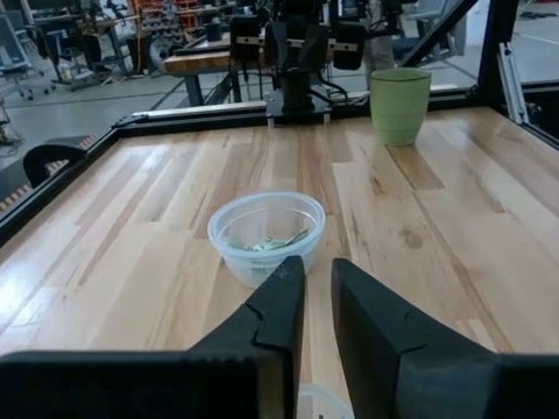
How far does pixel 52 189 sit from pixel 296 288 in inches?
23.67

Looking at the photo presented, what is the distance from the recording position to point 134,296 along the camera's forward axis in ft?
1.177

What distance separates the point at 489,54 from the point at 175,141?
0.599 m

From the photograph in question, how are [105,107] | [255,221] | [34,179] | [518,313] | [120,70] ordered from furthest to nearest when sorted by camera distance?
1. [120,70]
2. [105,107]
3. [34,179]
4. [255,221]
5. [518,313]

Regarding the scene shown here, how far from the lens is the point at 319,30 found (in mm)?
507

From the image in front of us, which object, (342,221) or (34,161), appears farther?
(34,161)

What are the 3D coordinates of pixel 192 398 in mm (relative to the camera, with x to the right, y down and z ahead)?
(-8, 18, 36)

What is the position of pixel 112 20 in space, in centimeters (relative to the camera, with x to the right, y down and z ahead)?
(-190.1, -215.5, 431.8)

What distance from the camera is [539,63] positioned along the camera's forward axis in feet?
9.808

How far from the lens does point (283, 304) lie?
7.5 cm

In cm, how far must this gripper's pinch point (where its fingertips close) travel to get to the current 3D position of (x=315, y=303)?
22.4

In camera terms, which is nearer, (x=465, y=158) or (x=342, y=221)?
(x=342, y=221)

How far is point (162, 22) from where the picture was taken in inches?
163.64

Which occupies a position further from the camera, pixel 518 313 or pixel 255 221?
pixel 255 221

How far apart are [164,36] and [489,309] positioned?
15.186 ft

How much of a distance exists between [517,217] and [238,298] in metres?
0.306

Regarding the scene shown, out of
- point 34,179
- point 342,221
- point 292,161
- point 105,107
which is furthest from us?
point 105,107

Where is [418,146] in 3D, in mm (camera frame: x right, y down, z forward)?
(217, -99, 584)

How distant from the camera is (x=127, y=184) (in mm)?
581

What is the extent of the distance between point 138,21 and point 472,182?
14.832 feet

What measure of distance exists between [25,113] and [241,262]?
4593 millimetres

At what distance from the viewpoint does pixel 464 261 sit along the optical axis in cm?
34.8

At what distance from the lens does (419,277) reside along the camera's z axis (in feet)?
1.103

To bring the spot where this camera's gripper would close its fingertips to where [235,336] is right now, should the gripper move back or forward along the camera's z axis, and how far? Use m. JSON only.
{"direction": "back", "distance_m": 0.047}

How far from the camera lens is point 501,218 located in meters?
0.399

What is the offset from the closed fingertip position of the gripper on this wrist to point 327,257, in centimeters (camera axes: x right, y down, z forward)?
(3.6, 2.8, 26.5)

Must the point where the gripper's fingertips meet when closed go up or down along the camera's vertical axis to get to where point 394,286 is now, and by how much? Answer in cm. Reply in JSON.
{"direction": "down", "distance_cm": 4.8}
